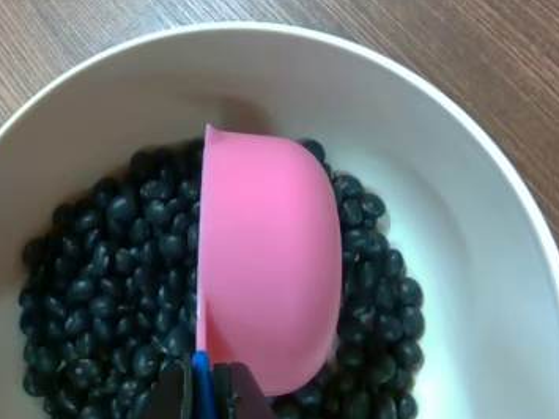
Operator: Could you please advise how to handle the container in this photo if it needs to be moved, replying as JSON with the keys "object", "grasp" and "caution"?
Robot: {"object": "white bowl", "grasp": "hold it firmly by the rim or support it from its outer sides", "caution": "keep it level and move it slowly so the small black pieces inside do not spill"}
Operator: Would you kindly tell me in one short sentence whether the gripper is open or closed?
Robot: It appears to be closed, or nearly so, at the near end of the pink object.
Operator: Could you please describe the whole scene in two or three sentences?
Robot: A white bowl sits on a brown wood-grain surface and holds many small, shiny black beans or bean-like pieces. A pink, rounded scoop-like object rests over them, and dark parts with a bit of blue, probably belonging to the gripper, are visible at the bottom edge of the photo.
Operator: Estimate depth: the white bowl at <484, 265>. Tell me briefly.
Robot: Depth: 148 millimeters.
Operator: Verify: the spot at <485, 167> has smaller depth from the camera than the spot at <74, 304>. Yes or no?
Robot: Yes
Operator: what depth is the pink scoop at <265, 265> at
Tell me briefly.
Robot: Somewhere near 123 millimeters.
